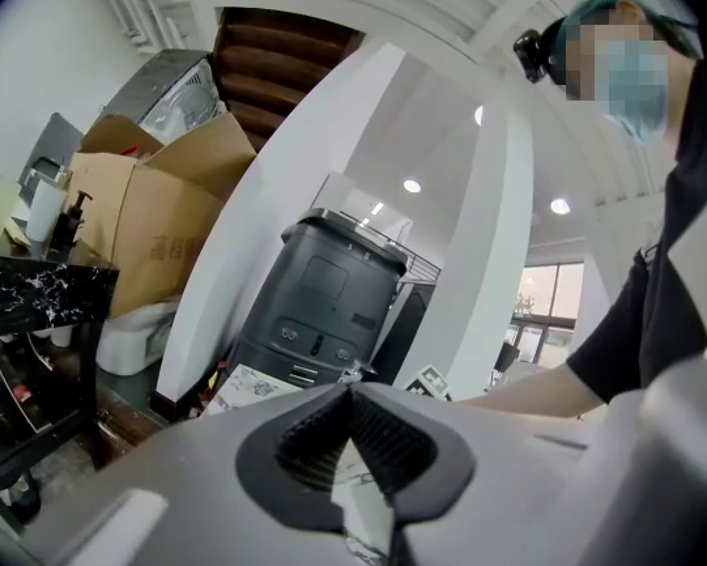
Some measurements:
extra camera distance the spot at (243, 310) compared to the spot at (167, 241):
54.2 cm.
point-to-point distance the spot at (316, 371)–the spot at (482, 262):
70.7 cm.
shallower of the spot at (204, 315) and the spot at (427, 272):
The spot at (204, 315).
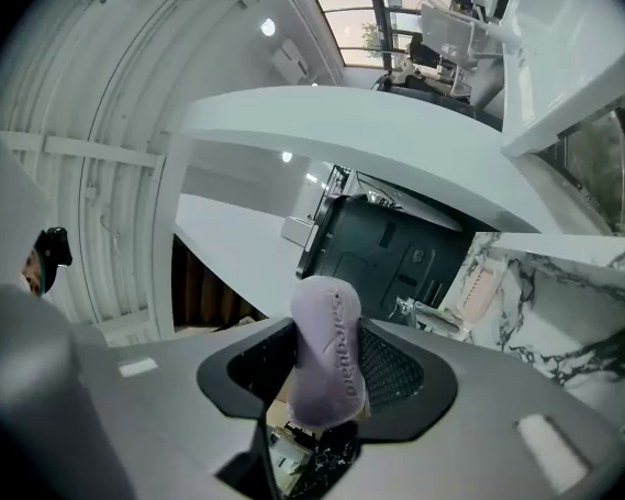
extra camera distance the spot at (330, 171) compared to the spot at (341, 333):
538.9 cm.
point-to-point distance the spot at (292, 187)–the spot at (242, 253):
485.1 cm.
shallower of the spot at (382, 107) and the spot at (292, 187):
The spot at (382, 107).
